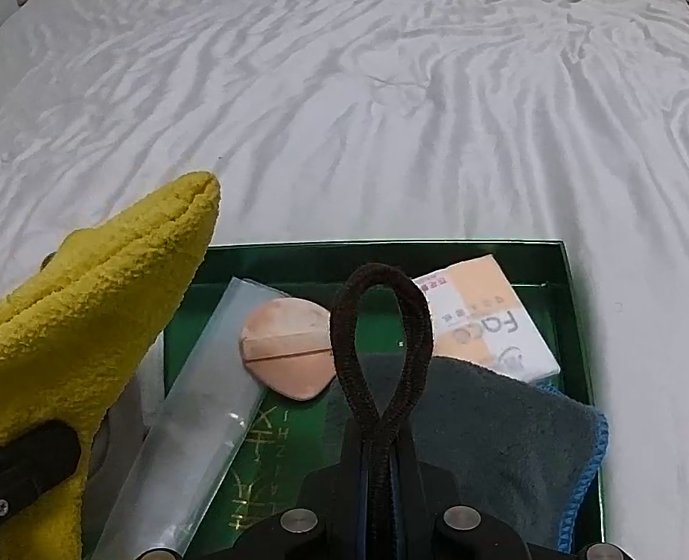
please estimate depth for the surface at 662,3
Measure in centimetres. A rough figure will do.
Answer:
roughly 50 centimetres
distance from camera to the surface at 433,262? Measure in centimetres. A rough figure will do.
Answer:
roughly 20 centimetres
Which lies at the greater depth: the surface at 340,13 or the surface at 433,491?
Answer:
the surface at 340,13
